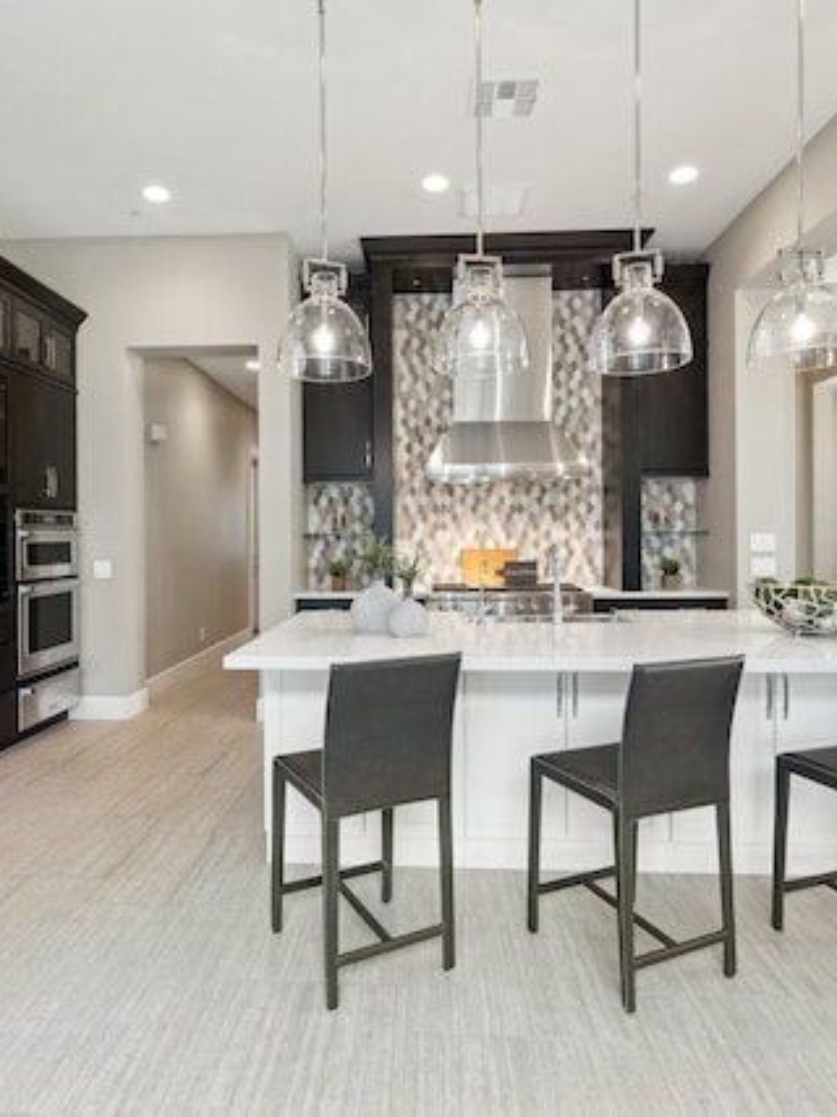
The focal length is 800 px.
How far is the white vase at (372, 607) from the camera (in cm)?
301.0
